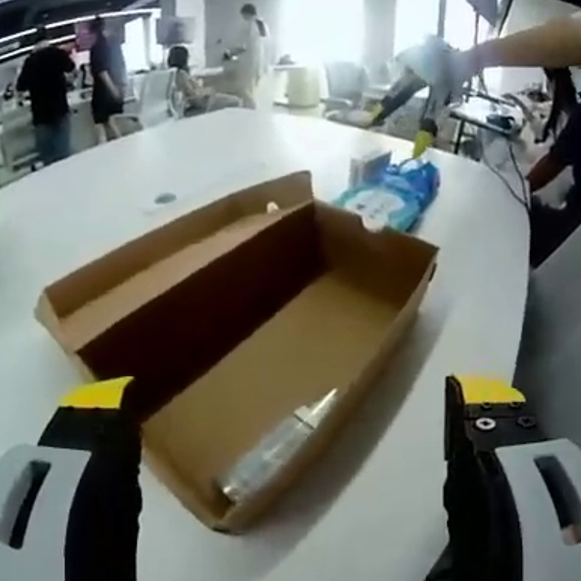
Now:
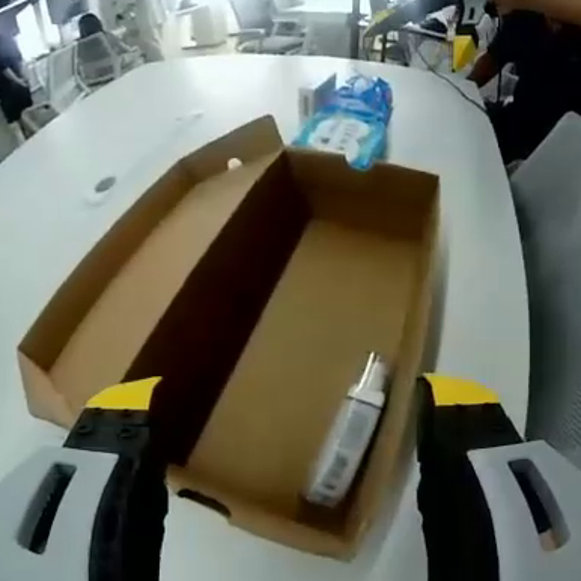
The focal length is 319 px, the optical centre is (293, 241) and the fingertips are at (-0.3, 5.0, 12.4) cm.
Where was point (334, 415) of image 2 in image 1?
[276, 426]
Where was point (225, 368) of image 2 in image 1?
[201, 366]
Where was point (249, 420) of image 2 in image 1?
[203, 409]
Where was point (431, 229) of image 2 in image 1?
[417, 294]
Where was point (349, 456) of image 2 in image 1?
[272, 464]
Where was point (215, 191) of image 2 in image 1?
[248, 225]
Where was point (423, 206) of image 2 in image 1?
[418, 274]
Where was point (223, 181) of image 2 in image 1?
[259, 219]
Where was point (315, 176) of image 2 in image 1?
[334, 231]
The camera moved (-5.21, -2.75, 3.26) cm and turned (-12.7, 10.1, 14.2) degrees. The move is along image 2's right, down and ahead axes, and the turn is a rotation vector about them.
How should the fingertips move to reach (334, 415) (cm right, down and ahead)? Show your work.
Same point in image 1: (276, 426)
Lens distortion: large, but it has little effect on this depth
Corrected for the turn = (276, 426) rotated by (12.7, -10.1, -14.2) degrees = (258, 348)
Parallax in x = 258 − 334 = -76 px
Pixels from centre = 258 − 293 = -35 px
Depth = (focal length × move right − pixels from centre × move ahead) / parallax = (319 × (-5.21) − (-35) × 3.26) / (-76) = (-1661.99 − (-114.1)) / (-76) = -1547.89 / (-76) = 20.4 cm
Right of the camera ≈ 2.9 cm
Down from the camera ≈ 12.5 cm
Offset = (right, down, depth) − fingertips = (2.9, 12.5, 20.4) − (-0.3, 5.0, 12.4) = (3.2, 7.5, 8.0) cm
Between the fingers? no
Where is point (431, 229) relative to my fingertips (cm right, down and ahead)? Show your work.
Same point in image 1: (417, 294)
Lens distortion: small
Corrected for the turn = (417, 294) rotated by (12.7, -10.1, -14.2) degrees = (356, 199)
Parallax in x = 356 − 431 = -75 px
Pixels from centre = 356 − 293 = 63 px
Depth = (focal length × move right − pixels from centre × move ahead) / parallax = (319 × (-5.21) − 63 × 3.26) / (-75) = (-1661.99 − 205.38) / (-75) = -1867.37 / (-75) = 24.9 cm
Right of the camera ≈ 11.5 cm
Down from the camera ≈ -1.0 cm
Offset = (right, down, depth) − fingertips = (11.5, -1.0, 24.9) − (-0.3, 5.0, 12.4) = (11.8, -6.0, 12.5) cm
Between the fingers? no
